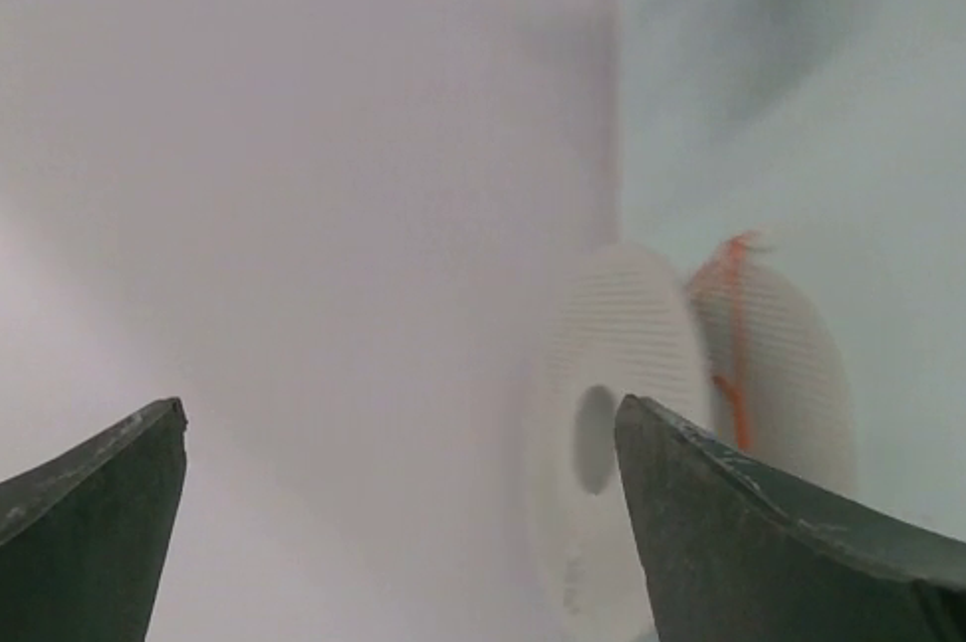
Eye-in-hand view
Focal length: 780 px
Ignoring sideways offset, the white round perforated spool seen at column 627, row 337 is ahead of the fingertips along the approach axis by 6 in.
The lateral move that lines the hand up with the white round perforated spool seen at column 627, row 337 is 4 in right.
